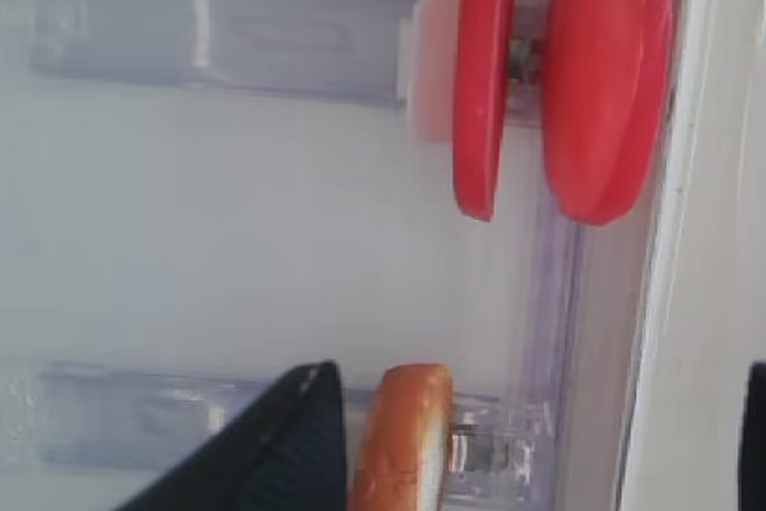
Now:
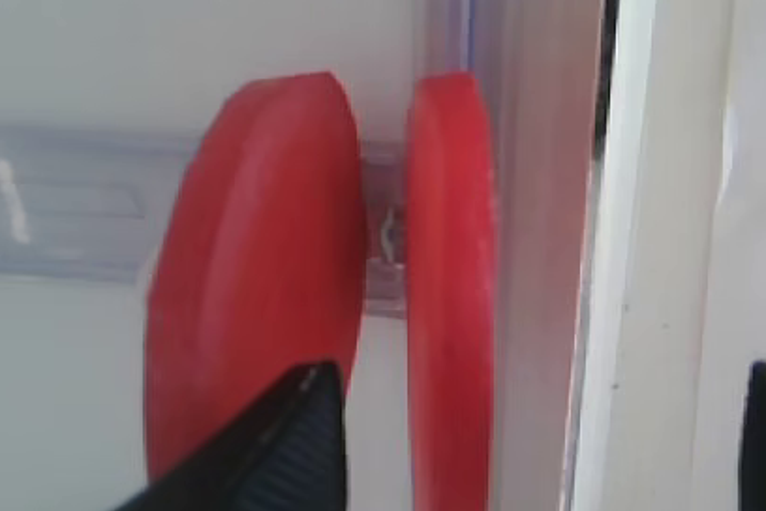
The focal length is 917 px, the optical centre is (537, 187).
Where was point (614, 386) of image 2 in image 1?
[680, 189]
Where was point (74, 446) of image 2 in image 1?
[260, 242]
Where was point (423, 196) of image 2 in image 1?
out of view
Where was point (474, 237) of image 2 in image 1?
out of view
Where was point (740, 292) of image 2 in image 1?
out of view
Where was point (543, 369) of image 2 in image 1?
hidden
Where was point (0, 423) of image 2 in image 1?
[204, 222]
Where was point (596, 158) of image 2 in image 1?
[675, 8]
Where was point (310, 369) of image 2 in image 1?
on the gripper
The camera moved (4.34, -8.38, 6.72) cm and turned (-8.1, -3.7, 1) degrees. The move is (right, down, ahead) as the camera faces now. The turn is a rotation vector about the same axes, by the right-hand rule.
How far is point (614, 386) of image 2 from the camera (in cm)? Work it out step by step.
Match in image 1: (680, 189)
Lens distortion: small
With the camera's turn undone = (680, 189) rotated by (8.1, 3.7, -1) degrees = (742, 55)
Parallax in y = 55 − 386 = -331 px
Pixels from centre = 55 − 187 = -132 px
Depth = (focal length × move down − pixels from centre × move ahead) / parallax = (917 × (-8.38) − (-132) × 6.72) / (-331) = (-7684.46 − (-887.04)) / (-331) = -6797.42 / (-331) = 20.5 cm
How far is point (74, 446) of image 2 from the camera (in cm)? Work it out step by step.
Match in image 1: (260, 242)
Lens distortion: small
With the camera's turn undone = (260, 242) rotated by (8.1, 3.7, -1) degrees = (323, 117)
Parallax in y = 117 − 446 = -329 px
Pixels from centre = 117 − 187 = -70 px
Depth = (focal length × move down − pixels from centre × move ahead) / parallax = (917 × (-8.38) − (-70) × 6.72) / (-329) = (-7684.46 − (-470.4)) / (-329) = -7214.06 / (-329) = 21.9 cm
